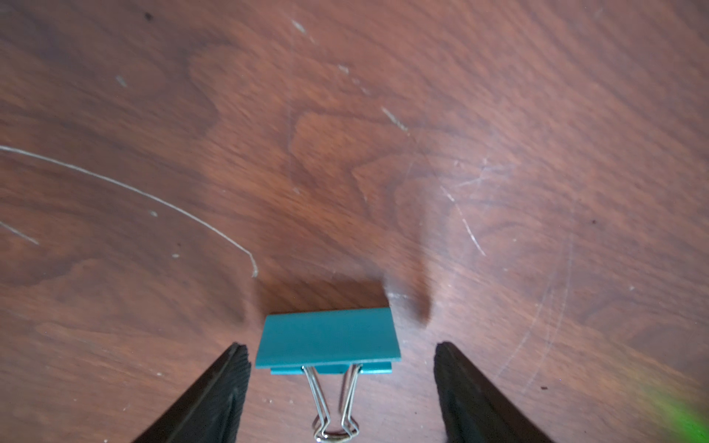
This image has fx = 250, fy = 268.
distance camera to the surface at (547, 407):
13 centimeters
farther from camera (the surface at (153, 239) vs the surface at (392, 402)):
The surface at (392, 402)
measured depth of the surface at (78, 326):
11 centimeters
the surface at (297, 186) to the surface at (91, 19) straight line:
7 centimeters
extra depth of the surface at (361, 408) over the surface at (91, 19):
5 centimeters
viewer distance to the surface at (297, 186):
9 centimeters
